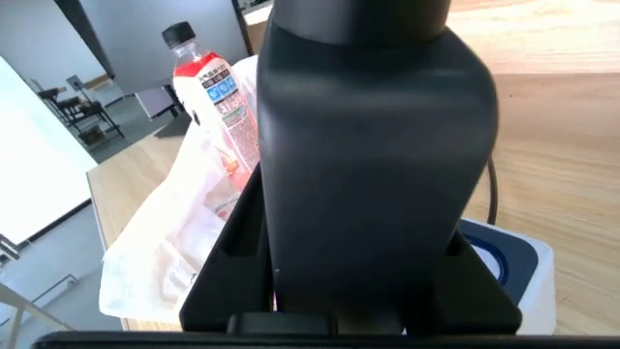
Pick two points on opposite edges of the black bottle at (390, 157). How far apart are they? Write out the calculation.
Real span: about 3.7 cm
Opposite edges: (261, 157), (487, 157)
Span in pixels = 487 - 261 = 226 px
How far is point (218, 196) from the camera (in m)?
0.443
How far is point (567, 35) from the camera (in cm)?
34.5
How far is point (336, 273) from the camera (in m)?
0.071
